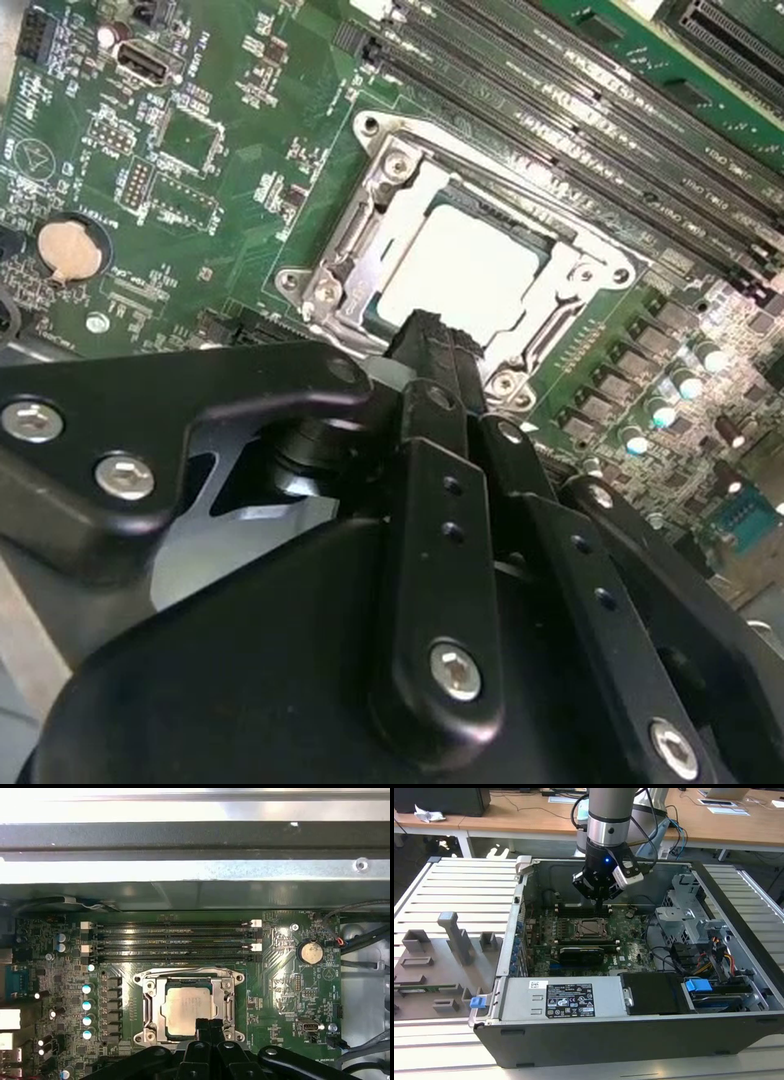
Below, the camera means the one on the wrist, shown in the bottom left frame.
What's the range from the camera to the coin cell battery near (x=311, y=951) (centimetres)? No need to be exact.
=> 22 centimetres
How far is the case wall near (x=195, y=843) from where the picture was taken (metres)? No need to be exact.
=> 0.07 metres
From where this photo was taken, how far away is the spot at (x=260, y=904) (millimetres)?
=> 195 millimetres
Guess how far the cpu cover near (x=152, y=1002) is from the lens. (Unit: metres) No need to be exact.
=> 0.22 metres
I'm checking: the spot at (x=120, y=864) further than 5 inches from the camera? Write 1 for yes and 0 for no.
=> 0
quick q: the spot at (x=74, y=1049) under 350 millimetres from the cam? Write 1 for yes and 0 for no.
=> 1
